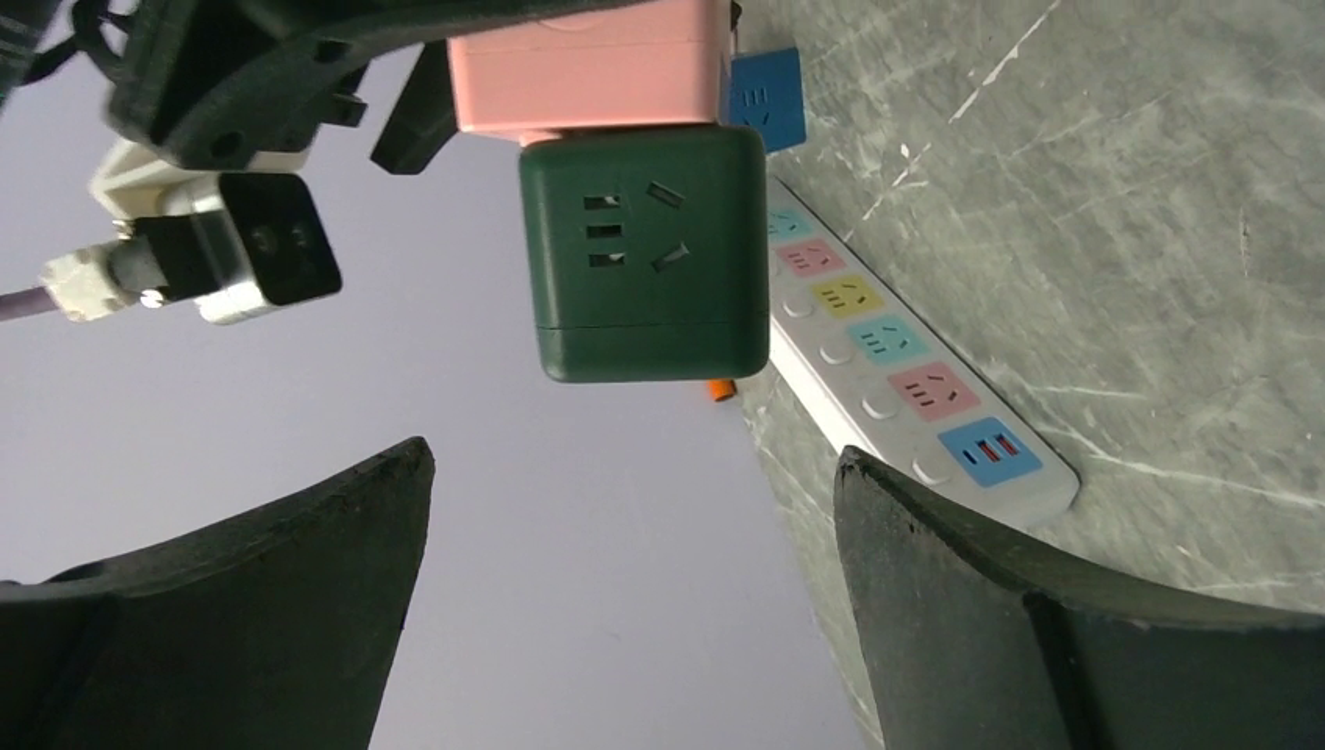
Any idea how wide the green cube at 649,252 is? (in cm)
5.5 cm
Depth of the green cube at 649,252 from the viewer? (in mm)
153 mm
